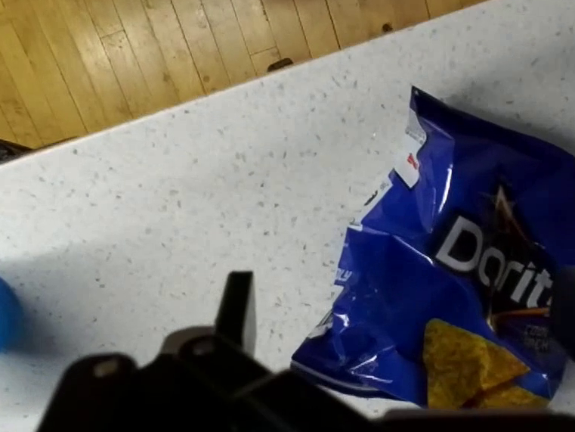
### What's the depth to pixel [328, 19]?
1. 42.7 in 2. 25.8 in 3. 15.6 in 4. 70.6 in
1.

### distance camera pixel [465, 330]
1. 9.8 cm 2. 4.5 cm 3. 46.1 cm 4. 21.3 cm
4.

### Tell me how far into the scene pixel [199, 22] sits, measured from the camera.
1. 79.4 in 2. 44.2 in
2.

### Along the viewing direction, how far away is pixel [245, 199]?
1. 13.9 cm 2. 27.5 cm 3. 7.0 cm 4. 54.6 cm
2.

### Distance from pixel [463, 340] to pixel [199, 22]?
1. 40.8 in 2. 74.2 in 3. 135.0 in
1.

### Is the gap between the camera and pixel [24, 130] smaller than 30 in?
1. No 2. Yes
1.

